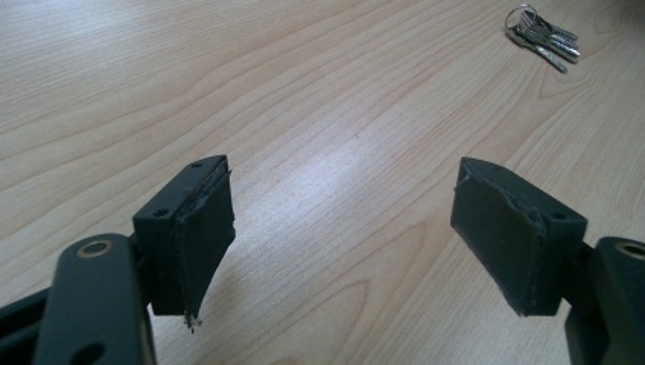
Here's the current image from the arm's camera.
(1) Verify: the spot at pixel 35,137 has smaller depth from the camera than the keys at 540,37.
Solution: yes
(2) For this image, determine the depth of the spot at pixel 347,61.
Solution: approx. 19.5 cm
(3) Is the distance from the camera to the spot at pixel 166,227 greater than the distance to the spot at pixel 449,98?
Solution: no
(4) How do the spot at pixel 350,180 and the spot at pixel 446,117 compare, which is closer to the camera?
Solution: the spot at pixel 350,180
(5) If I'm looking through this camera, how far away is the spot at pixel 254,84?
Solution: approx. 17.2 cm
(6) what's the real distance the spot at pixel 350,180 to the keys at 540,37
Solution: approx. 20.2 cm
